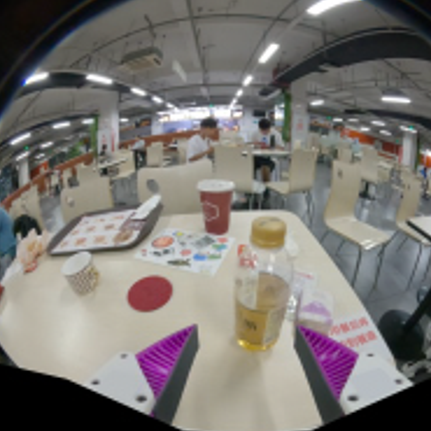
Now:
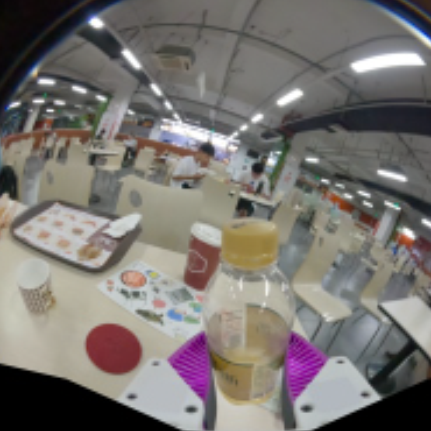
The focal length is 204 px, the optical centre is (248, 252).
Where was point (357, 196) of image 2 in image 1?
[373, 127]
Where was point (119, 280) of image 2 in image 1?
[151, 246]
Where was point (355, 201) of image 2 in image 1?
[373, 132]
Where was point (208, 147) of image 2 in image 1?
[209, 122]
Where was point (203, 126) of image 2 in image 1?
[200, 105]
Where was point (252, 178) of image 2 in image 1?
[263, 134]
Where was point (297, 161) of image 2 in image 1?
[303, 108]
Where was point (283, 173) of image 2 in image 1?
[293, 122]
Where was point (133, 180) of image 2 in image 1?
[146, 171]
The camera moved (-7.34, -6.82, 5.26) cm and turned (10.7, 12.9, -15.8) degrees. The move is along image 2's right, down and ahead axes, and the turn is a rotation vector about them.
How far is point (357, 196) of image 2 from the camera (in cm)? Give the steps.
In image 1: (373, 127)
Lens distortion: too large to triangulate
Depth by eye ≈ 740.4 cm
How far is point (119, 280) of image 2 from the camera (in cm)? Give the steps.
In image 1: (151, 246)
Lens distortion: too large to triangulate
Depth by eye ≈ 34.6 cm
